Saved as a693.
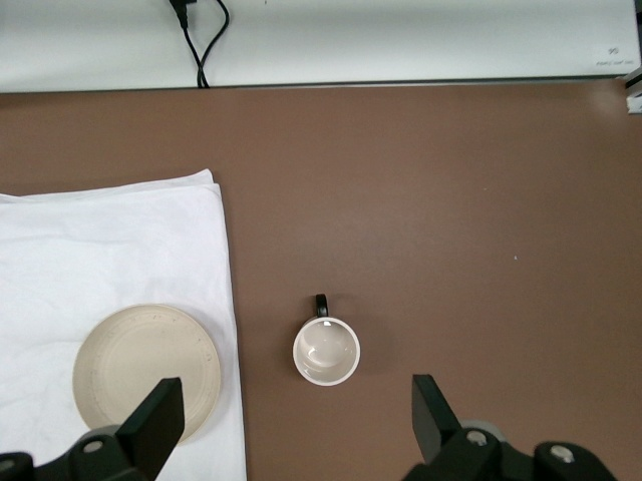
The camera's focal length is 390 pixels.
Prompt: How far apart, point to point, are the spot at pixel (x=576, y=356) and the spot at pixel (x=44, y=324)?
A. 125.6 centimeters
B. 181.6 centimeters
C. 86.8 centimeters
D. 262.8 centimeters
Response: C. 86.8 centimeters

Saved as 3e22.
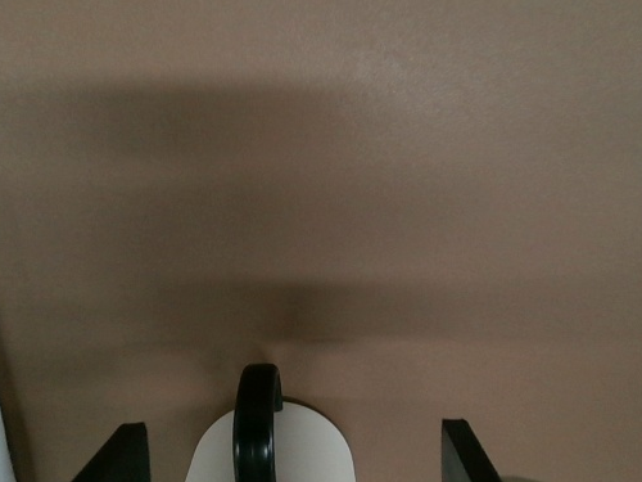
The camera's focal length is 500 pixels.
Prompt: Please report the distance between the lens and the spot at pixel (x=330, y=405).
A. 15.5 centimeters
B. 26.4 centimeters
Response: B. 26.4 centimeters

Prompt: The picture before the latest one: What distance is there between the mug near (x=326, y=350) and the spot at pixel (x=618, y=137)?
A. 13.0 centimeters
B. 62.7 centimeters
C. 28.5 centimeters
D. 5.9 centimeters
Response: B. 62.7 centimeters

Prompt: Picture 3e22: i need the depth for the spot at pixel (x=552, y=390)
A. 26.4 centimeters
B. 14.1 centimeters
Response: A. 26.4 centimeters

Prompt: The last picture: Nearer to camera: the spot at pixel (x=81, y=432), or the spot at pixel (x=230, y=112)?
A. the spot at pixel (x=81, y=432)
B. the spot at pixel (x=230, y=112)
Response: B. the spot at pixel (x=230, y=112)

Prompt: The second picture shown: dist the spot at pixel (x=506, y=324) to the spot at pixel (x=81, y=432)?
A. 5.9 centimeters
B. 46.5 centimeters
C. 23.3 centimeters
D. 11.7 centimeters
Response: C. 23.3 centimeters

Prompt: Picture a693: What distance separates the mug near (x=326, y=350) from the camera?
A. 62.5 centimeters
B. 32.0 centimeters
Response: A. 62.5 centimeters

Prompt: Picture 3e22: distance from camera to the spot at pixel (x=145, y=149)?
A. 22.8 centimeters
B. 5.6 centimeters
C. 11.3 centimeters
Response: A. 22.8 centimeters

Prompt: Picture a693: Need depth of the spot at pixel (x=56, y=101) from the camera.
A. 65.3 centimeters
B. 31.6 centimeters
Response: A. 65.3 centimeters

